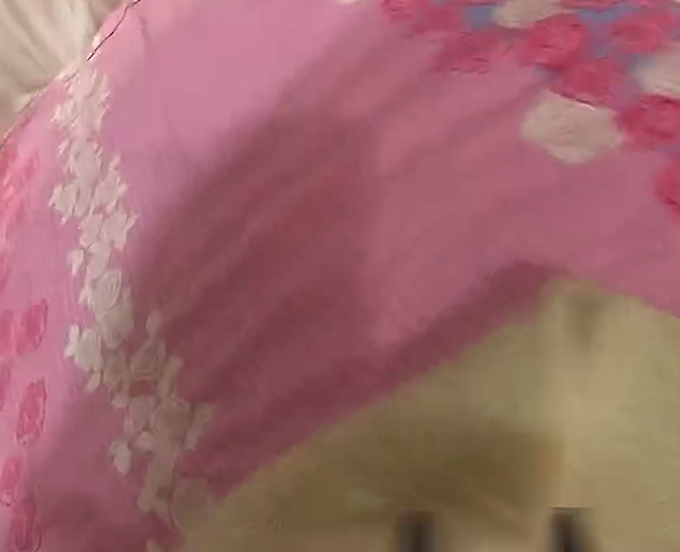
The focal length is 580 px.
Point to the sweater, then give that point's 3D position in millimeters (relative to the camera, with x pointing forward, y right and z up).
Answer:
(679, 433), at (128, 86, -39)

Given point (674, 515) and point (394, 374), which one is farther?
point (394, 374)

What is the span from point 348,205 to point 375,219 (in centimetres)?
1.6

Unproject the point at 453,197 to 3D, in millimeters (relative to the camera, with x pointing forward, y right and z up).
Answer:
(208, 39, 29)

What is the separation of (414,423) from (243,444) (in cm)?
7.7

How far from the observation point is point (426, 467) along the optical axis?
0.148m

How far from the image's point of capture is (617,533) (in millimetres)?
126

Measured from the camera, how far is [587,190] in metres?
0.184

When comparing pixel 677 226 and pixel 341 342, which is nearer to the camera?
pixel 677 226

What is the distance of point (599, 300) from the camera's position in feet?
0.486

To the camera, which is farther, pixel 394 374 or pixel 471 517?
pixel 394 374

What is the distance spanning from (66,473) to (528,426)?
0.731ft

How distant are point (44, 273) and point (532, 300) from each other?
0.298 meters

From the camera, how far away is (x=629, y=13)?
0.695 feet

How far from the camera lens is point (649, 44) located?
0.655 feet

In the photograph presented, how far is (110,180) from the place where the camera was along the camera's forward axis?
0.340 m

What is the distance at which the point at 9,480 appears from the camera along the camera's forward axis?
0.921 feet

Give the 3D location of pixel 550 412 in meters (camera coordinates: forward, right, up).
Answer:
(0.141, 0.054, -0.035)

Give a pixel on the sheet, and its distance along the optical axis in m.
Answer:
(300, 130), 0.266 m
